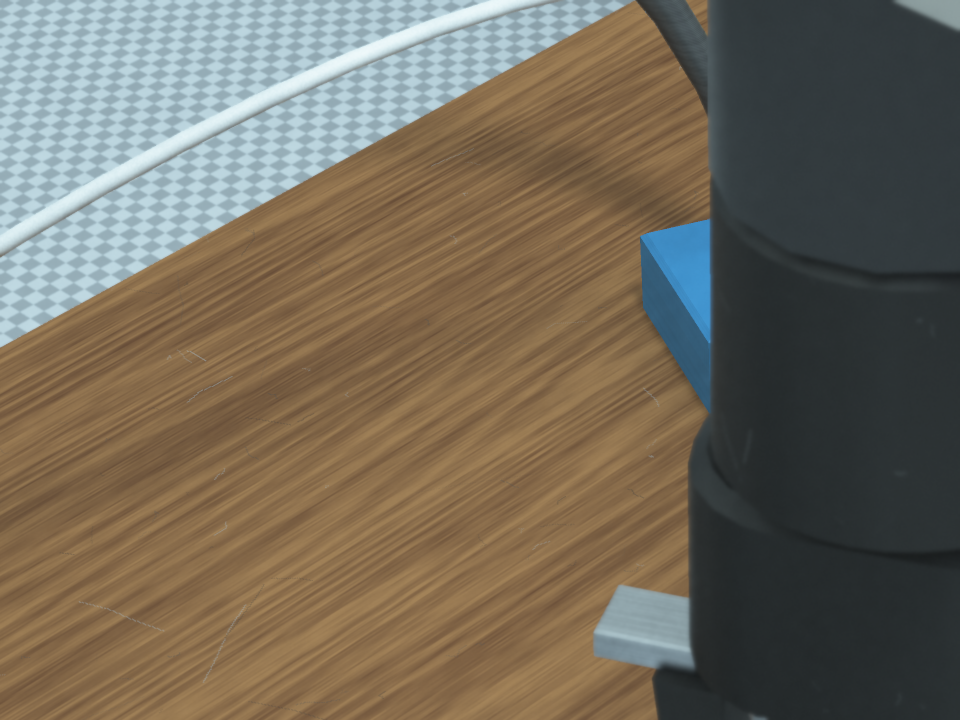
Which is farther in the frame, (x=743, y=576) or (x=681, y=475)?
(x=681, y=475)

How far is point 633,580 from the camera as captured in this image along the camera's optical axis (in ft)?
3.910

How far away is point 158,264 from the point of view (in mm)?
1357

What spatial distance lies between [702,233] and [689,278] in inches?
1.09

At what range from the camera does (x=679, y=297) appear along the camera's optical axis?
1.263 meters

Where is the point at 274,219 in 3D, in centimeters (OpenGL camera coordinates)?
(-7.6, 5.2, -137.7)

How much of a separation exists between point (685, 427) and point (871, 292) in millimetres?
718

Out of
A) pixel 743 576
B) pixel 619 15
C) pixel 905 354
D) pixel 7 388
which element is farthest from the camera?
pixel 619 15

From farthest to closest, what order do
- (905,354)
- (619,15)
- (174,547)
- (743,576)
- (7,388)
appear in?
1. (619,15)
2. (7,388)
3. (174,547)
4. (743,576)
5. (905,354)

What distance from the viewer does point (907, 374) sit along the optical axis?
54.7cm

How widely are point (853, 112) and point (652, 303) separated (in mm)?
775

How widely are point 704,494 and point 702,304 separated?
66.9 cm

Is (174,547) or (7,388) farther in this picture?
(7,388)

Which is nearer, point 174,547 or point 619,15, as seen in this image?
point 174,547

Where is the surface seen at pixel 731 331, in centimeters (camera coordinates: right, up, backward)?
(3.8, 0.4, -56.4)

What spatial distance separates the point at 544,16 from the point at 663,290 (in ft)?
6.537

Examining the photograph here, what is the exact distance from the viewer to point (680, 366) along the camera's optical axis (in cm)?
128.1

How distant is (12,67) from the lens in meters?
3.238

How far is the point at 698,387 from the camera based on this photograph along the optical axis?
1265 millimetres

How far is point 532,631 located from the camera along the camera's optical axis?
117.4 cm

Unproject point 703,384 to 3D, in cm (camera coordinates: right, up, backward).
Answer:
(7.5, -0.8, -125.8)

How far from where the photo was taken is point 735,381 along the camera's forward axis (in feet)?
1.864

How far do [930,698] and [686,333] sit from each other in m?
0.680
